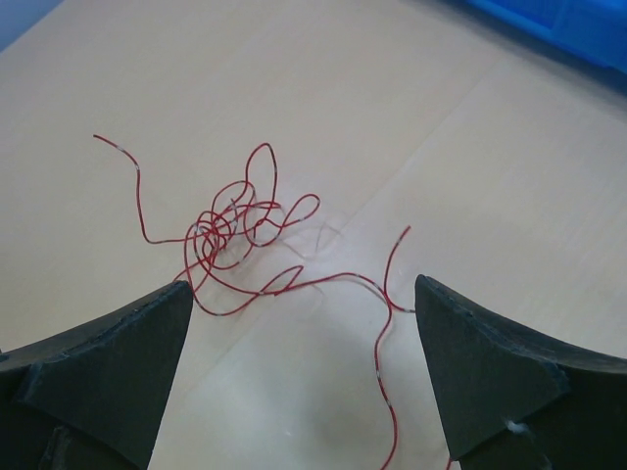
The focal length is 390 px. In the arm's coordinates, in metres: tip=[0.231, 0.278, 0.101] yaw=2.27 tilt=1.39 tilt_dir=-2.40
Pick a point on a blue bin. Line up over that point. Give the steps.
Blue bin: pixel (589, 28)
Where the gripper would land: (344, 340)
Offset right in the picture ≈ 0.158 m
Offset up in the picture ≈ 0.151 m
Picture right, in the arm's axes = (cos(yaw), sin(yaw)) = (cos(2.27), sin(2.27)) = (-0.644, 0.765)
Picture up, in the arm's axes = (-sin(yaw), cos(yaw)) = (-0.765, -0.644)
Move = offset right × picture right + offset up × picture up = 0.158 × (-0.644, 0.765) + 0.151 × (-0.765, -0.644) = (-0.217, 0.024) m
New position = tip + move = (0.231, 0.278) + (-0.217, 0.024) = (0.014, 0.302) m
Length of the move = √((-0.217)² + 0.024²) = 0.218 m
Lined up to begin with (within 0.02 m)? 0.218 ≥ 0.02, so no
